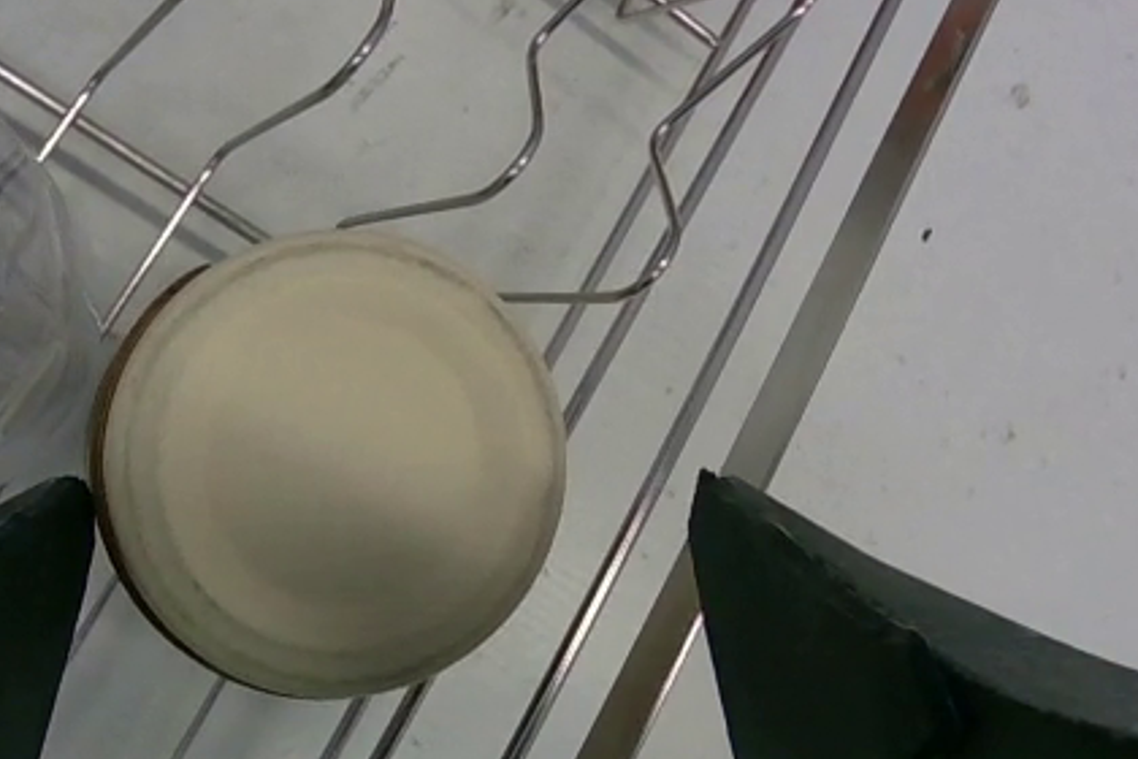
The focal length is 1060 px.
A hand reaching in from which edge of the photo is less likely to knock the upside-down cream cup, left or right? right
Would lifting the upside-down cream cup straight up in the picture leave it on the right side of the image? no
